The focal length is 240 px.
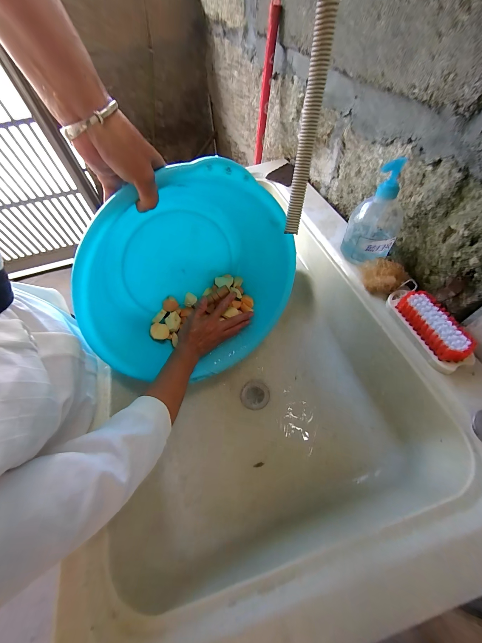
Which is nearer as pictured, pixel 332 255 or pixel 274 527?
pixel 274 527

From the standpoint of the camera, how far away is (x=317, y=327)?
0.572 meters

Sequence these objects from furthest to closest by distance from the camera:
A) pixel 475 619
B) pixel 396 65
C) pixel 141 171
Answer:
1. pixel 475 619
2. pixel 396 65
3. pixel 141 171

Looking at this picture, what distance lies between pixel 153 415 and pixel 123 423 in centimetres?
3.5

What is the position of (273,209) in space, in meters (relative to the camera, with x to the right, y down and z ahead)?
(0.049, -0.170, 0.358)

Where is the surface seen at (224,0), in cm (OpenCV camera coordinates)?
(-5.3, -100.6, 73.9)

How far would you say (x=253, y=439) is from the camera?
19.56 inches

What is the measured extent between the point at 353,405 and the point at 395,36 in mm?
580

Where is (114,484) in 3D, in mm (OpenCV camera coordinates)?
(-122, 156, 227)

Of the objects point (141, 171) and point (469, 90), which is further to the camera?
point (469, 90)

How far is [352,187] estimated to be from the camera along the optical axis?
51.5 centimetres

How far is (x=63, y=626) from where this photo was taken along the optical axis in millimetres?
230

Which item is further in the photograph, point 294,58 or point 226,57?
point 226,57

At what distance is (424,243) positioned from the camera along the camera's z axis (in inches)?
15.20

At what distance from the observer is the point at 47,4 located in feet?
0.541

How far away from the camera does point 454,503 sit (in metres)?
0.262

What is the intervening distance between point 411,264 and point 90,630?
0.632 m

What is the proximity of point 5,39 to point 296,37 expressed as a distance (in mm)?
570

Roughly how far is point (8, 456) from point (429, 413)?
0.467m

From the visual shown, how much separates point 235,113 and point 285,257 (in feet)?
3.014

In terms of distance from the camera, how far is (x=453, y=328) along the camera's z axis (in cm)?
32.6

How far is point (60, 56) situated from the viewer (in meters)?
0.178

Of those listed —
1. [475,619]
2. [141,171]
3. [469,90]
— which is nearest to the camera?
[141,171]
